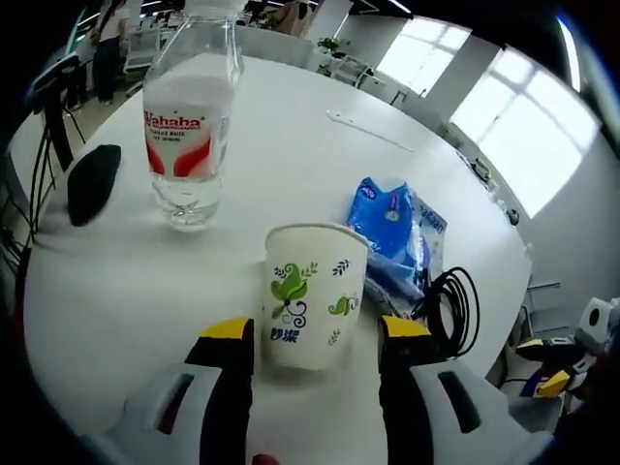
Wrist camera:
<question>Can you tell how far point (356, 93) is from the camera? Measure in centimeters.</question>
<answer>The depth is 73.3cm.</answer>
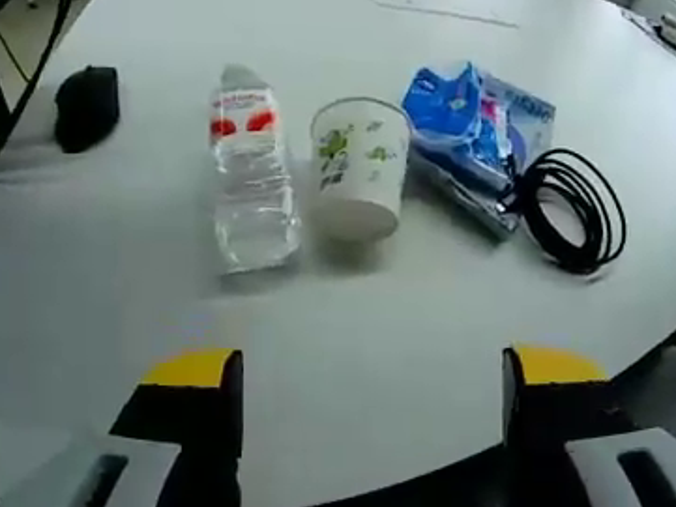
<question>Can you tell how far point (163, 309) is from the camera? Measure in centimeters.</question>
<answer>The depth is 21.7cm.</answer>
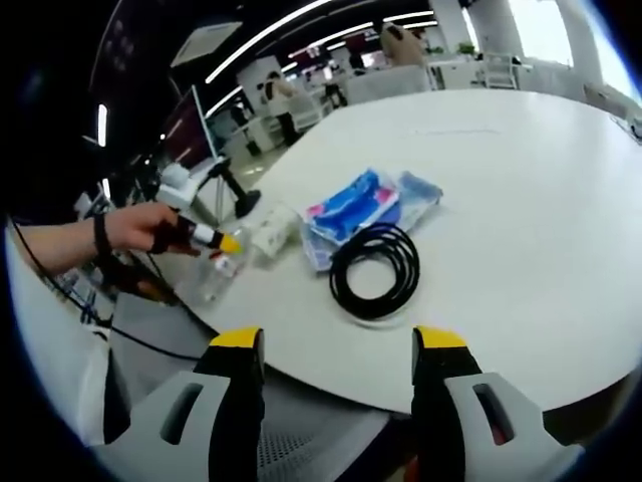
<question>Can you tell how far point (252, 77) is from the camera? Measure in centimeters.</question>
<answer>The depth is 349.8cm.</answer>
